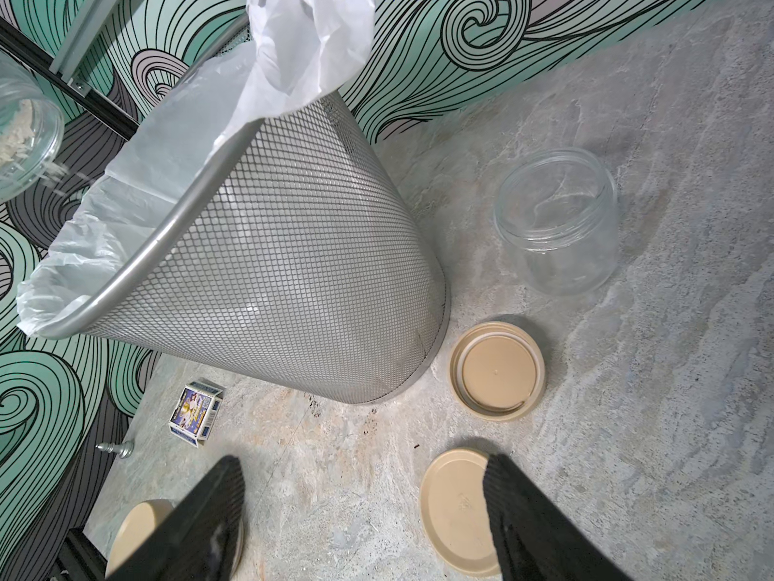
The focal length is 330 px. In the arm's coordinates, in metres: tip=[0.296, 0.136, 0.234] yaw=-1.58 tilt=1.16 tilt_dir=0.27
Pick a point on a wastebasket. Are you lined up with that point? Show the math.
Wastebasket: pixel (283, 283)
Spot straight below the gripper: (517, 512)
Offset right in the picture: about -0.066 m
Offset up in the picture: about 0.099 m
Picture right, in the arm's axes = (cos(yaw), sin(yaw)) = (cos(-1.58), sin(-1.58)) = (-0.009, -1.000)
Picture up, in the arm's axes = (-sin(yaw), cos(yaw)) = (1.000, -0.009)
Move = offset right * picture right + offset up * picture up = -0.066 * (-0.009, -1.000) + 0.099 * (1.000, -0.009) = (0.100, 0.065) m
Target = tip + move = (0.296, 0.136) + (0.100, 0.065) = (0.396, 0.201) m
Distance to move = sqrt(0.100^2 + 0.065^2) = 0.119 m
Lined up (within 0.02 m)? 0.119 >= 0.02, so no
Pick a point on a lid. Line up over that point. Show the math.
Lid: pixel (496, 359)
Spot straight below the gripper: (517, 512)
Offset right in the picture: about 0.011 m (measured in the arm's xy plane; from this camera angle, the point appears left of the landing spot)
Offset up in the picture: about 0.112 m
Picture right, in the arm's axes = (cos(yaw), sin(yaw)) = (cos(-1.58), sin(-1.58)) = (-0.009, -1.000)
Picture up, in the arm's axes = (-sin(yaw), cos(yaw)) = (1.000, -0.009)
Move = offset right * picture right + offset up * picture up = 0.011 * (-0.009, -1.000) + 0.112 * (1.000, -0.009) = (0.112, -0.012) m
Target = tip + move = (0.296, 0.136) + (0.112, -0.012) = (0.408, 0.124) m
Distance to move = sqrt(0.112^2 + (-0.012)^2) = 0.113 m
Lined up before moving (within 0.02 m)? 0.113 >= 0.02, so no
